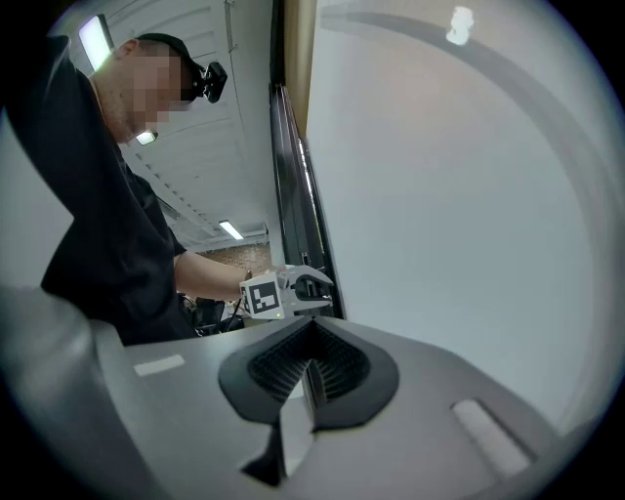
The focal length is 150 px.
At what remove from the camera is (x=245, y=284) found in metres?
0.243

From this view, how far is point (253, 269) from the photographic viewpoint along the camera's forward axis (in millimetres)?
4236

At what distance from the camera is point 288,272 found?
297 mm

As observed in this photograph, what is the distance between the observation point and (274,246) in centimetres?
345.0

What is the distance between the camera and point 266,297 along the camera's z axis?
9.98 inches

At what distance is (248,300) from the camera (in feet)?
0.790

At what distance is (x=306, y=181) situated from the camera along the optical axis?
1.814 feet

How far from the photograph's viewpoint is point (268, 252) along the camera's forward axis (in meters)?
4.345
